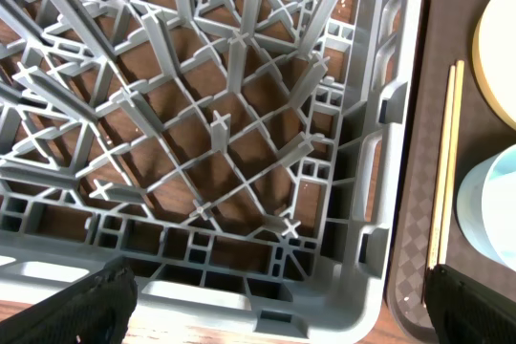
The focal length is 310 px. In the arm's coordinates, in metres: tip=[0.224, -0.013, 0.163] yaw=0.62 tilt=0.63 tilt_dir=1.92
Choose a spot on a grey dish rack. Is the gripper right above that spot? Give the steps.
Grey dish rack: pixel (314, 304)
Spot straight below the gripper: (236, 242)
Gap right in the picture ≈ 0.048 m
Gap up in the picture ≈ -0.036 m
Picture right, in the arm's axes = (cos(yaw), sin(yaw)) = (cos(0.62), sin(0.62)) = (0.814, 0.581)
Picture up, in the arm's axes = (-sin(yaw), cos(yaw)) = (-0.581, 0.814)
Move = gap right × picture right + gap up × picture up = 0.048 × (0.814, 0.581) + (-0.036) × (-0.581, 0.814) = (0.060, -0.001) m
Goal = tip + move = (0.224, -0.013) + (0.060, -0.001) = (0.284, -0.014) m
Distance to move = √(0.060² + (-0.001)²) = 0.060 m
Lined up (within 0.02 m)? 0.060 ≥ 0.02, so no
